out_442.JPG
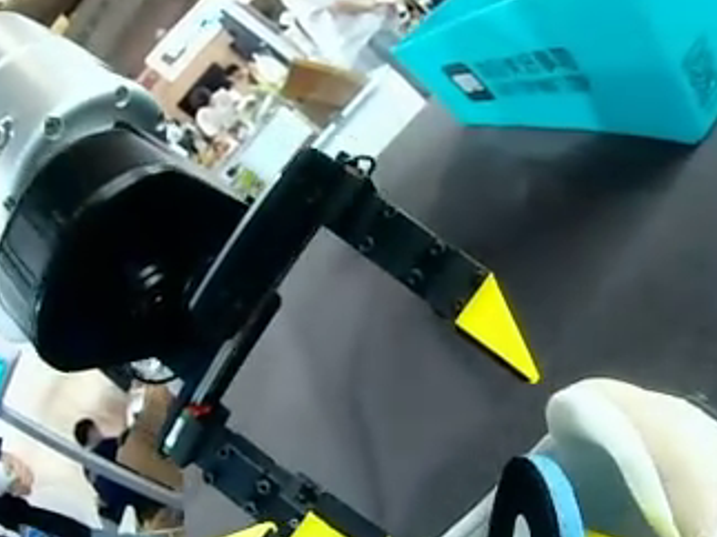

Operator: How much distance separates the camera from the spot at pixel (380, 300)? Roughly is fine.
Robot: I'd say 18 inches.
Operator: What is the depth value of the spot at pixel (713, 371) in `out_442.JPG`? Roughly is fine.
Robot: It's about 7 inches away.
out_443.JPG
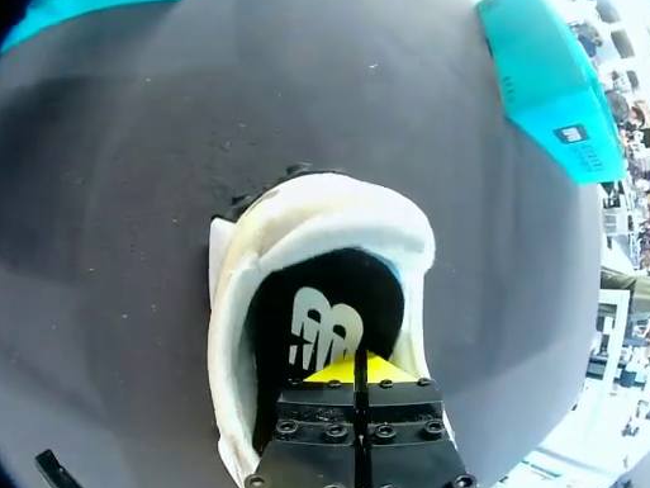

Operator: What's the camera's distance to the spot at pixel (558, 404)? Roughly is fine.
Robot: It's roughly 14 inches from the lens.
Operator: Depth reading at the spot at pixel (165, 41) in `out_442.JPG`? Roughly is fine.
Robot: I'd say 215 inches.
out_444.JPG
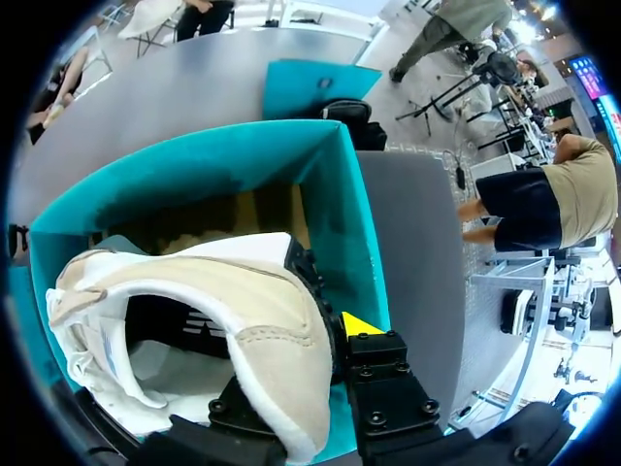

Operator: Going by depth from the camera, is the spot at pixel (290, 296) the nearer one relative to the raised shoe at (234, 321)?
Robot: No
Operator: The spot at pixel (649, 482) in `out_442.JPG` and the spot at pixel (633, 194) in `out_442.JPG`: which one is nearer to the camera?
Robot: The spot at pixel (649, 482) in `out_442.JPG`.
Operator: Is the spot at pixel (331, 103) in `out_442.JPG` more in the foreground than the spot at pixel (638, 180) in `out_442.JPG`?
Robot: No
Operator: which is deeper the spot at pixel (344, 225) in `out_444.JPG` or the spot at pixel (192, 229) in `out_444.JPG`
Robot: The spot at pixel (192, 229) in `out_444.JPG` lies farther out.
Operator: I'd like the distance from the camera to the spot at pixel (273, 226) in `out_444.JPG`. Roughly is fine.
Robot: Roughly 10 inches from the viewpoint.
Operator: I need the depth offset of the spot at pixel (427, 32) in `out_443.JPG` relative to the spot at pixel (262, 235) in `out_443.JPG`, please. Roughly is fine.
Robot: It's 6 inches deeper.
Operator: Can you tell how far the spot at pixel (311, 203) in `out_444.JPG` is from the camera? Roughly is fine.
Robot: It's 9 inches away.
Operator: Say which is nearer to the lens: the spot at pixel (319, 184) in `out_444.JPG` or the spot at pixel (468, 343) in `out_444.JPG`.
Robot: Going with the spot at pixel (319, 184) in `out_444.JPG`.
